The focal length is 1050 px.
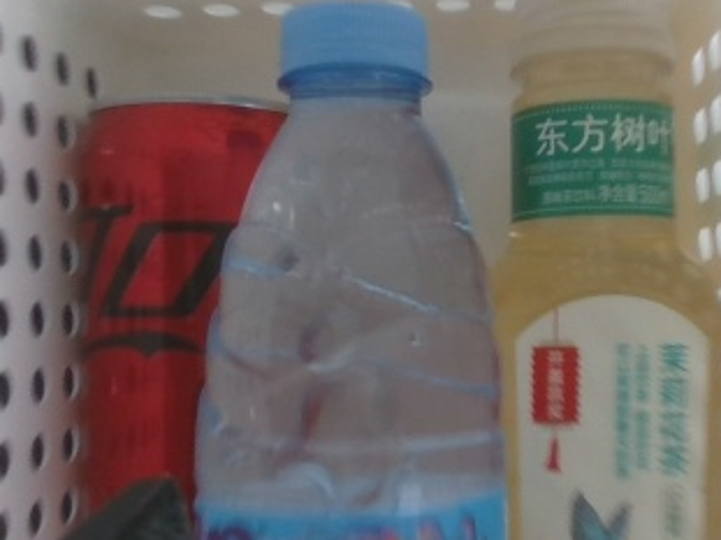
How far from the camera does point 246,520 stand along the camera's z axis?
209mm

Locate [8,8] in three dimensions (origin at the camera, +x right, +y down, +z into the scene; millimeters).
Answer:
(-82, -61, 261)

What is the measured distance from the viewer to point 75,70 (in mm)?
288

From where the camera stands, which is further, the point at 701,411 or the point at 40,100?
the point at 40,100

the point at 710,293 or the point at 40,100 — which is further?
the point at 40,100

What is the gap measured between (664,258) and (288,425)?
0.095 m

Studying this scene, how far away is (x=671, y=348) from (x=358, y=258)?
7.5cm

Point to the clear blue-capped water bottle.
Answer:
[353,323]

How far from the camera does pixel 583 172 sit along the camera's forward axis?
24.2 centimetres

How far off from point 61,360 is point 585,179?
137 mm

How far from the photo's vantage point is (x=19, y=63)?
0.265 meters

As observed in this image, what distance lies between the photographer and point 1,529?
25.2 cm

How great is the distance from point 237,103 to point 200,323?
0.057m

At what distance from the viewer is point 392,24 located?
225mm

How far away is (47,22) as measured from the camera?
0.275m

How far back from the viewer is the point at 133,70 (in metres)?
0.310

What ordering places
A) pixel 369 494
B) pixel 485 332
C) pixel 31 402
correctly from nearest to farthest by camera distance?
pixel 369 494 < pixel 485 332 < pixel 31 402

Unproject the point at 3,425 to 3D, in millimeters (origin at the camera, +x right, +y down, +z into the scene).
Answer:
(-80, 35, 251)
